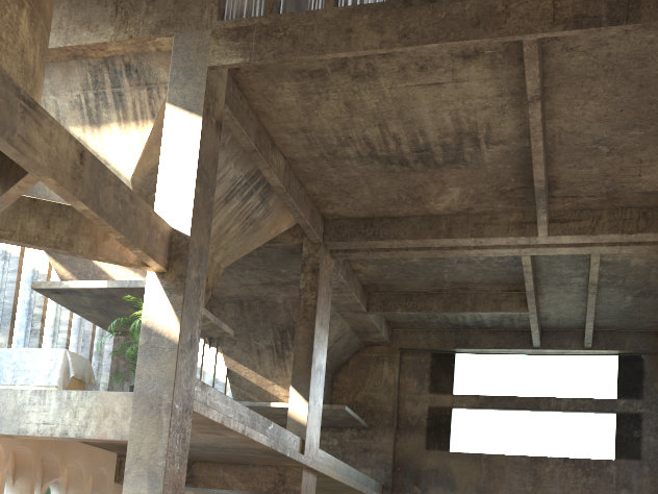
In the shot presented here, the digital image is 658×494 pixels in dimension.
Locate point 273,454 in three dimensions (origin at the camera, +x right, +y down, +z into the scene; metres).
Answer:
(-1.05, 3.95, 17.26)

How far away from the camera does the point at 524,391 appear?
182ft

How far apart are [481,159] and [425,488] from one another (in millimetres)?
13184

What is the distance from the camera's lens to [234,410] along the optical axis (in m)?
15.2

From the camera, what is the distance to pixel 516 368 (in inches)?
2237

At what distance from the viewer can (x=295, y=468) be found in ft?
62.1

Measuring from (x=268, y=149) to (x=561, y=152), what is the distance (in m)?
5.17

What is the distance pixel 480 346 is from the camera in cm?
2822

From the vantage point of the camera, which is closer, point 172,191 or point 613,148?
point 172,191

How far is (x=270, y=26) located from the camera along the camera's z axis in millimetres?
13856

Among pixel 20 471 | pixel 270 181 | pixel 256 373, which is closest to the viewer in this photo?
pixel 20 471

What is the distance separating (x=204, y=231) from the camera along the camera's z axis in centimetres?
1354

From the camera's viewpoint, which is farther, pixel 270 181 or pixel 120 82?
pixel 270 181

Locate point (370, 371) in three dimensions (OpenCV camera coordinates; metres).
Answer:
(1.31, 3.87, 28.77)

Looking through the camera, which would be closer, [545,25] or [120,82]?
[545,25]

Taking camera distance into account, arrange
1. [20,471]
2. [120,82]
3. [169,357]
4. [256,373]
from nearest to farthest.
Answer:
[169,357], [120,82], [20,471], [256,373]

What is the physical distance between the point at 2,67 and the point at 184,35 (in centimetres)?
502

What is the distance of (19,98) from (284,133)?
7.84 metres

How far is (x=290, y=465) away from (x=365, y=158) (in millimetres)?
6352

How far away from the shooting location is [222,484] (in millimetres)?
19183

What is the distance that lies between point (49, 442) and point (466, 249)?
972 centimetres

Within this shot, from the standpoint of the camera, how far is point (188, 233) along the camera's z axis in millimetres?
13053

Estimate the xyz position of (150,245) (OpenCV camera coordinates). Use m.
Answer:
(-2.40, -0.03, 12.40)
